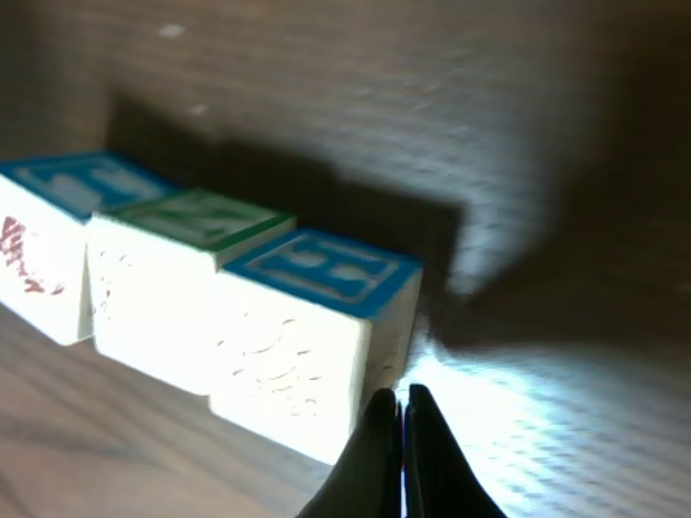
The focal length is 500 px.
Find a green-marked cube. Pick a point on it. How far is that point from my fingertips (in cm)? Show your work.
Where the fingertips would meet: pixel (392, 430), depth ≈ 9.5 cm
Green-marked cube: pixel (166, 241), depth ≈ 9.1 cm
Forward = object depth − fingertip depth = 9.1 − 9.5 = -0.4 cm
Right of the fingertips ≈ -4.1 cm
Down from the fingertips ≈ -3.6 cm
Distance = √(forward² + right² + down²) = √((-0.4)² + (-4.1)² + (-3.6)²) = 5.5 cm
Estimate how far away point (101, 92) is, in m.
0.12
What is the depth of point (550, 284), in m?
0.10
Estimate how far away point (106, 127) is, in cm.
12.3
